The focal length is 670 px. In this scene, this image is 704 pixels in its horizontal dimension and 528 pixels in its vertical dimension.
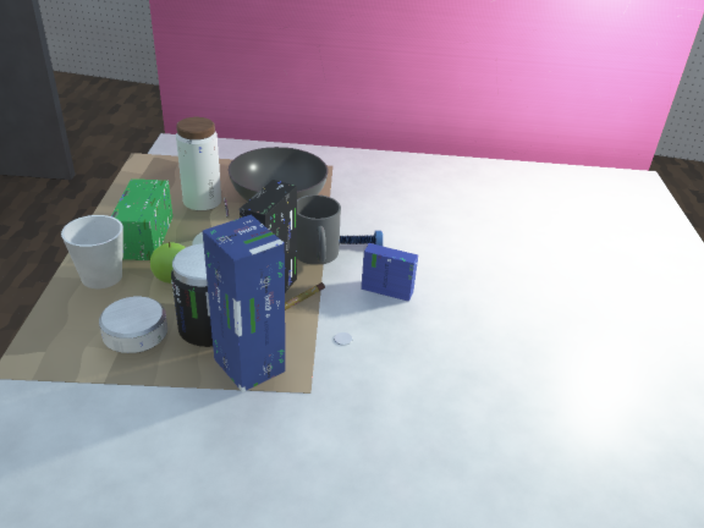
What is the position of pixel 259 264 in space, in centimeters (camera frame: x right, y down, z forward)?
(-10.3, 0.1, 76.1)

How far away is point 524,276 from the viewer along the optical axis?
109.0 centimetres

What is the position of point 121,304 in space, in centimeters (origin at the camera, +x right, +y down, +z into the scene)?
(-31.3, 5.6, 92.7)

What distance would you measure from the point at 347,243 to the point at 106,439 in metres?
0.494

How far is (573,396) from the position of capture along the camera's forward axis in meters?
0.878

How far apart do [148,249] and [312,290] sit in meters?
0.267

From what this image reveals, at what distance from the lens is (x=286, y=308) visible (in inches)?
38.77

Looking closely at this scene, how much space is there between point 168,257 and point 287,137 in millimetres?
586

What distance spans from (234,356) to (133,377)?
140 millimetres

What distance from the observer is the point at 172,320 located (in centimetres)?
95.9

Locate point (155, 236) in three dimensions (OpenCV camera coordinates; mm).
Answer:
(-306, -43, 1066)

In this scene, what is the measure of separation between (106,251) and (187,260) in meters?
0.165

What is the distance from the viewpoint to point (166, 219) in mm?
1133

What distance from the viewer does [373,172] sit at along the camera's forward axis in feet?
4.432

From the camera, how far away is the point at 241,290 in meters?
0.764

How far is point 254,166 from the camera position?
49.95 inches

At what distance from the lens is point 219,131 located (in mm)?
1497

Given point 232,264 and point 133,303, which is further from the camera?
point 133,303

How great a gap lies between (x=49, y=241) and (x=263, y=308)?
186.6cm
